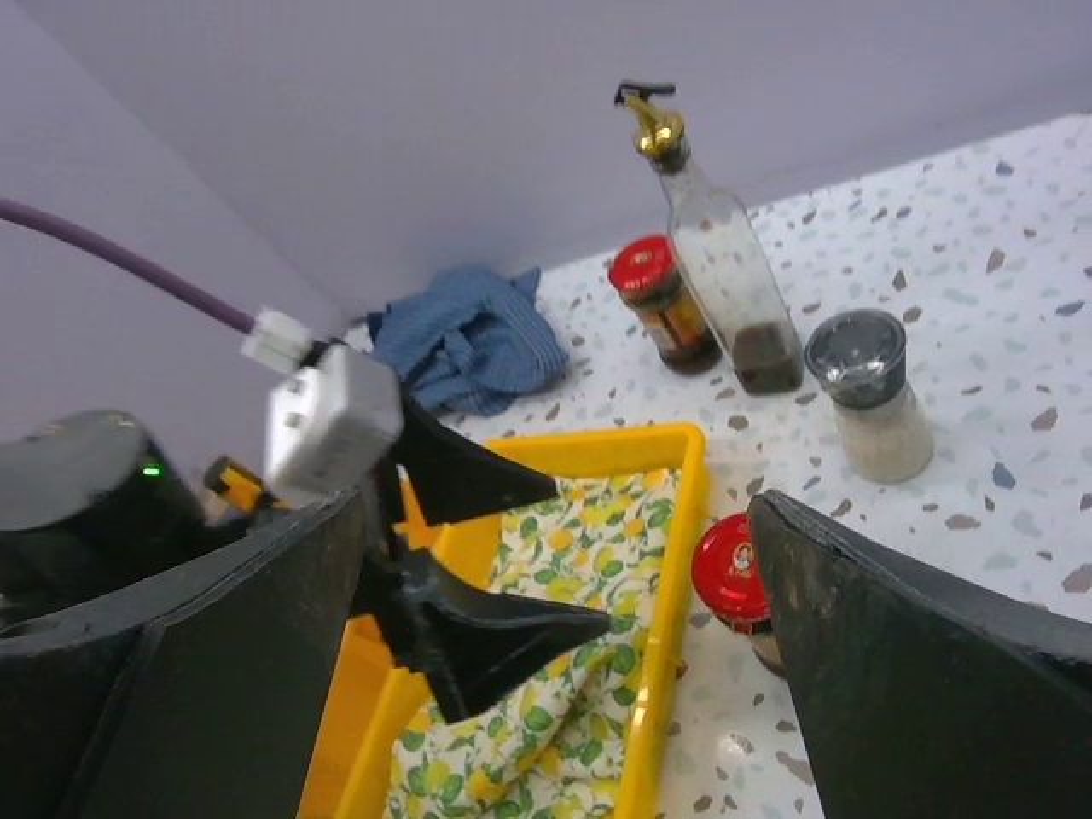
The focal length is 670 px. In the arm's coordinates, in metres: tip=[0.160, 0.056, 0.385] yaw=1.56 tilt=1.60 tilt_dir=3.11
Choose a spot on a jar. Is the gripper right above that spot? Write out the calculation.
Jar: pixel (737, 572)
Spot straight below the gripper: below the image
Error right in the image ≈ -0.025 m
Error up in the image ≈ 0.103 m
Image right, in the arm's axes = (cos(yaw), sin(yaw)) = (cos(1.56), sin(1.56)) = (0.011, 1.000)
Image up, in the arm's axes = (-sin(yaw), cos(yaw)) = (-1.000, 0.011)
Move = error right × image right + error up × image up = -0.025 × (0.011, 1.000) + 0.103 × (-1.000, 0.011) = (-0.103, -0.024) m
Goal = tip + move = (0.160, 0.056) + (-0.103, -0.024) = (0.057, 0.032) m
Distance to move = √((-0.103)² + (-0.024)²) = 0.106 m
Lined up (within 0.02 m)? 0.106 ≥ 0.02, so no
